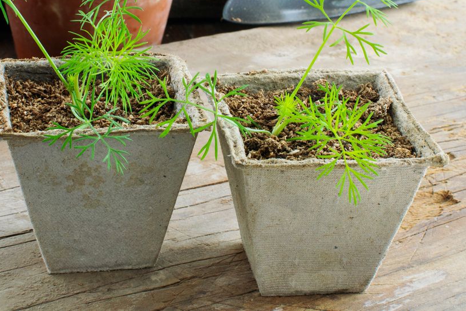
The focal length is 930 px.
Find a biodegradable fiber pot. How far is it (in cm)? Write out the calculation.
Pixel: (313, 207)
Opposite edges: (275, 294), (380, 72)
Apparent size = √((380 - 275)² + (294 - 72)²) = 246 px
Physical size ≈ 9.3 cm
Distance from the camera = focal length × physical size / apparent size = 930 × 9.3 / 246 = 35.2 cm
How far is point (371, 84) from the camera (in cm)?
38.6
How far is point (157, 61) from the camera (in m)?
0.383
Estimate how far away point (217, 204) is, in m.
0.425
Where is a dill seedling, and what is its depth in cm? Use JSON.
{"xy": [86, 49], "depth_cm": 35.4}
